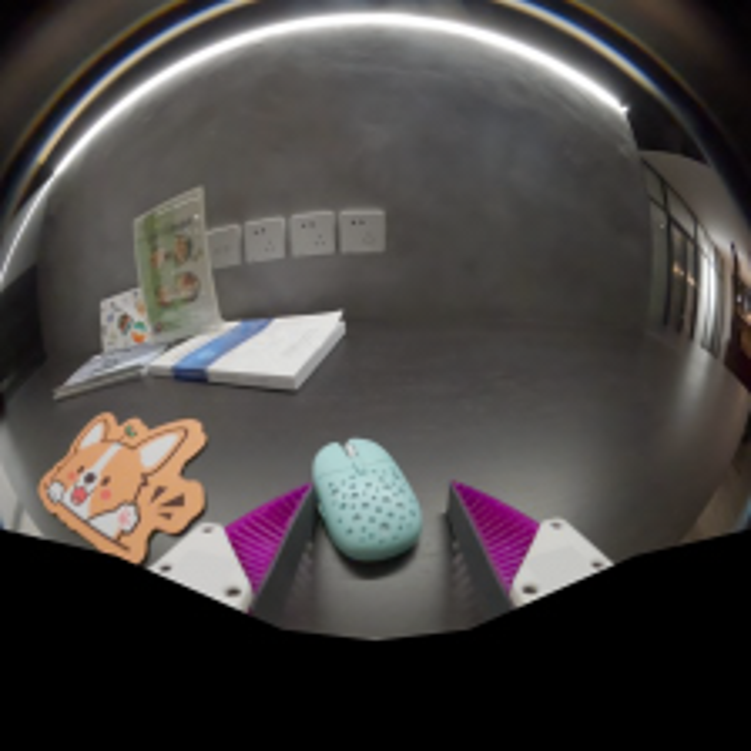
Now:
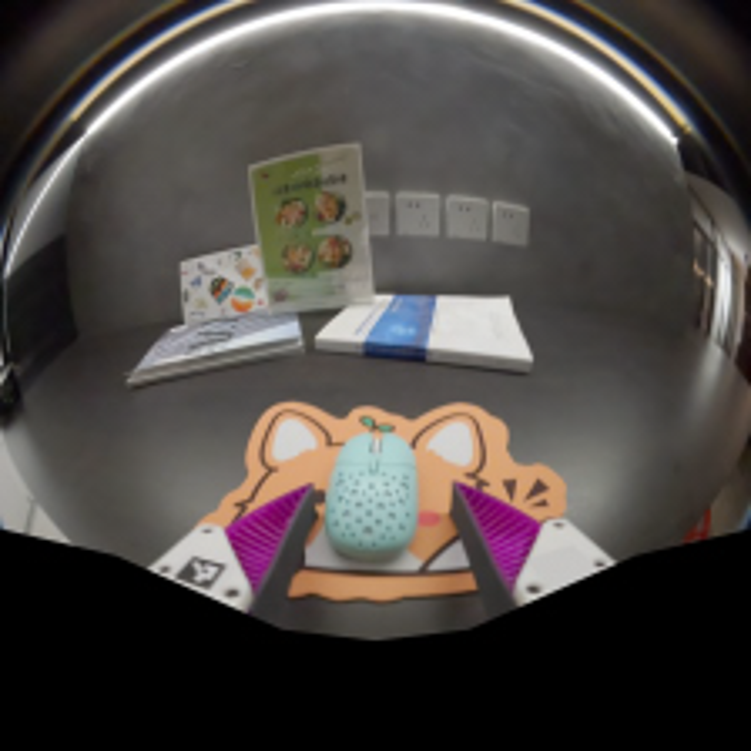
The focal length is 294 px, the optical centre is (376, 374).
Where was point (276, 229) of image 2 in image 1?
[150, 272]
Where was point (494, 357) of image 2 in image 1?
[257, 376]
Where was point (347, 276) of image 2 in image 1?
[198, 308]
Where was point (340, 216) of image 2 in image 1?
[189, 255]
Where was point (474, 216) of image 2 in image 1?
[319, 230]
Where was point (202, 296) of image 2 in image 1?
[114, 329]
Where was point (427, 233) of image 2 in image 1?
[273, 256]
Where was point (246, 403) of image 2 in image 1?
[93, 413]
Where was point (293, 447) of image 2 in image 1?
[90, 440]
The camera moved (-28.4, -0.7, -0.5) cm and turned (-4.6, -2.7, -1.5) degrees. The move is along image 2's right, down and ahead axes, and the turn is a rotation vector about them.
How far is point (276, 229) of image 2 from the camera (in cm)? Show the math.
Same point in image 1: (150, 272)
Lens distortion: too large to triangulate
Depth: about 47.5 cm
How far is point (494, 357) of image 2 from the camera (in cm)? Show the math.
Same point in image 1: (257, 376)
Lens distortion: too large to triangulate
Depth: about 35.6 cm
